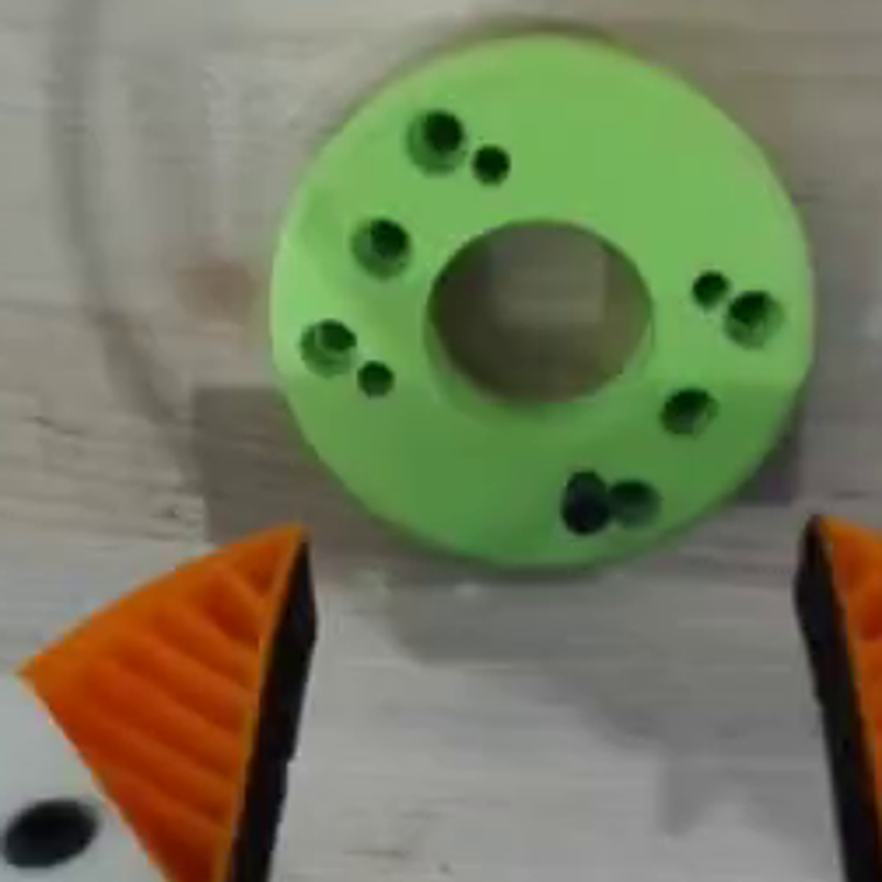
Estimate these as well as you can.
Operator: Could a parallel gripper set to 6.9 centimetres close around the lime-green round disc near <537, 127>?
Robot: No.
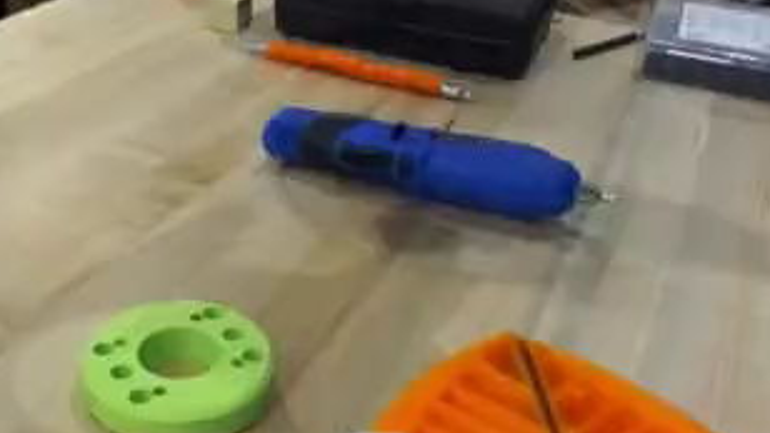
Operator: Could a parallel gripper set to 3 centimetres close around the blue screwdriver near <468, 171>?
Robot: No.
